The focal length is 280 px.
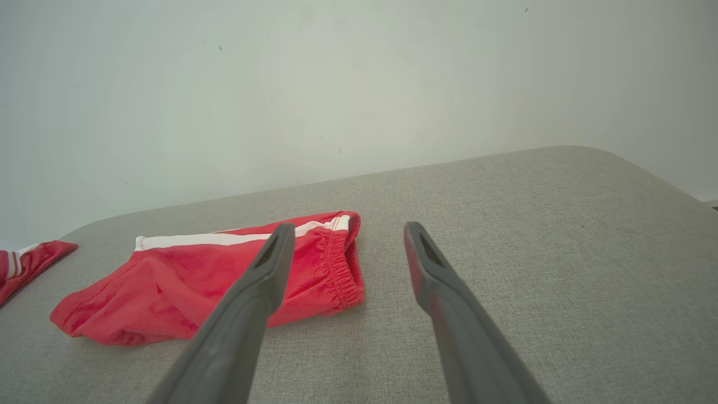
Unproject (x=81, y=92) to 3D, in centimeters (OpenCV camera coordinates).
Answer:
(-58.8, -23.2, 56.1)

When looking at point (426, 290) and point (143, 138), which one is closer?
point (426, 290)

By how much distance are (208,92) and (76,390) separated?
1.666ft

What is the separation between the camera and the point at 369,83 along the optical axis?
0.527 m

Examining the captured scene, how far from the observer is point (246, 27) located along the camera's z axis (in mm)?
488

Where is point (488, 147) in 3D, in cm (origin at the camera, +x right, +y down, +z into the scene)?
(27.7, -11.2, 57.8)

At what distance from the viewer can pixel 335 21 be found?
1.564ft

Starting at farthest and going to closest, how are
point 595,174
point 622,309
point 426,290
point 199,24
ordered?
1. point 199,24
2. point 595,174
3. point 622,309
4. point 426,290

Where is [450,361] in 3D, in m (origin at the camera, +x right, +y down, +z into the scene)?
(0.022, 0.038, 0.065)

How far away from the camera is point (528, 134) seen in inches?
21.87

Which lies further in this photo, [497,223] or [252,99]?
[252,99]

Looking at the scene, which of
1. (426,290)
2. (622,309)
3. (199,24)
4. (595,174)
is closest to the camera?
(426,290)

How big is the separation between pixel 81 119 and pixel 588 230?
0.926m

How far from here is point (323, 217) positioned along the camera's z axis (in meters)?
0.276

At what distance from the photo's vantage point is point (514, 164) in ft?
1.292

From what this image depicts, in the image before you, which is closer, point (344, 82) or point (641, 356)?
point (641, 356)

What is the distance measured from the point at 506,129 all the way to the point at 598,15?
8.94 inches

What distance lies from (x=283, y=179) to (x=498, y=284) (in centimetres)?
52.2

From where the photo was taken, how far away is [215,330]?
0.062 metres

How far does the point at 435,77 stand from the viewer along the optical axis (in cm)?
51.5

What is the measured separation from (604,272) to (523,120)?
41.6cm

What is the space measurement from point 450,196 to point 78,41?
75.3cm

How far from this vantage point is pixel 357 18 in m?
0.473
